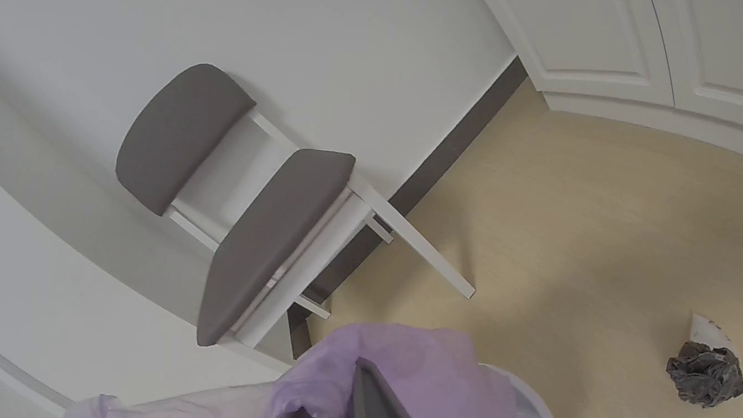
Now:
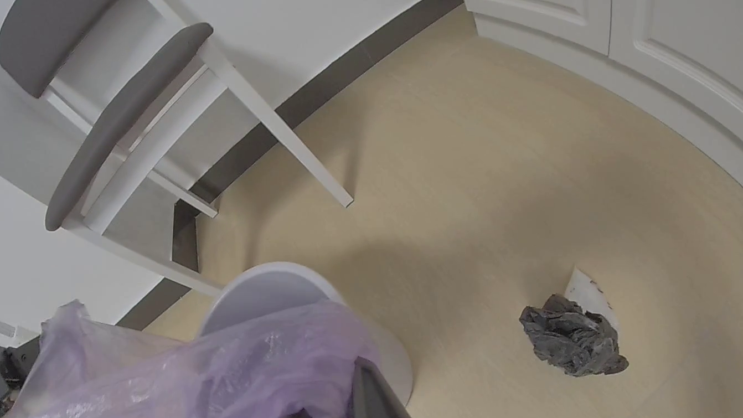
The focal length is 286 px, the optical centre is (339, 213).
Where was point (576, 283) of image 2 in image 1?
[697, 327]
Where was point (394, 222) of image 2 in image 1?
[521, 306]
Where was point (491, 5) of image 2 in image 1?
[558, 83]
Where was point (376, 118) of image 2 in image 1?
[478, 208]
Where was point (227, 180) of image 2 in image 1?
[336, 281]
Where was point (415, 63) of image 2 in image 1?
[499, 148]
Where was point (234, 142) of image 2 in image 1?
[342, 245]
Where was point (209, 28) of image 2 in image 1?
[352, 158]
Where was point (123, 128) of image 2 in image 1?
[287, 253]
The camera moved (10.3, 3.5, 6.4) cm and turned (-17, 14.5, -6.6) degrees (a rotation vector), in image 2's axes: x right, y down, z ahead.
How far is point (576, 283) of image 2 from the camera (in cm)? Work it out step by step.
Match in image 1: (697, 327)
Lens distortion: too large to triangulate
Depth by eye ≈ 30.8 cm
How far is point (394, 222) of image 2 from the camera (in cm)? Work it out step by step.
Match in image 1: (521, 306)
Lens distortion: too large to triangulate
Depth by eye ≈ 54.1 cm
